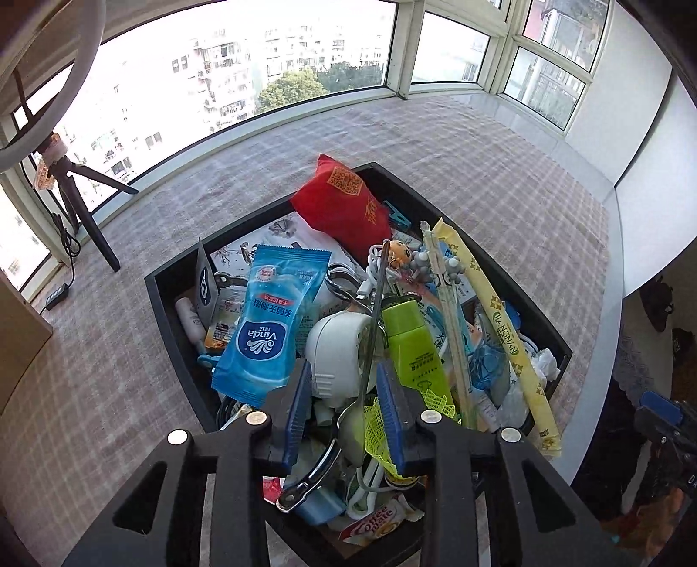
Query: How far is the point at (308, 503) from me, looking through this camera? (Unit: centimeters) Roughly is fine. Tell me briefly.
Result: From the lens, the point at (308, 503) is about 15 centimeters away.
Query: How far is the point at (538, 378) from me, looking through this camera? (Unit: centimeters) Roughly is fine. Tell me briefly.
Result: From the lens, the point at (538, 378) is about 18 centimeters away.
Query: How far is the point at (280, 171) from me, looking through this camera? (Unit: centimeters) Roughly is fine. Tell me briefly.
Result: From the lens, the point at (280, 171) is about 39 centimeters away.
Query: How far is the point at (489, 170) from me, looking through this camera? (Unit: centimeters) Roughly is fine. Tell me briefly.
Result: From the lens, the point at (489, 170) is about 44 centimeters away.
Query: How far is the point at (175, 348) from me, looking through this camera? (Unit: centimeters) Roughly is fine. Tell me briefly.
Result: From the lens, the point at (175, 348) is about 19 centimeters away.
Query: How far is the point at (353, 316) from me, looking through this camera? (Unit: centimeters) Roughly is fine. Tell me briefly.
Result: From the lens, the point at (353, 316) is about 18 centimeters away.
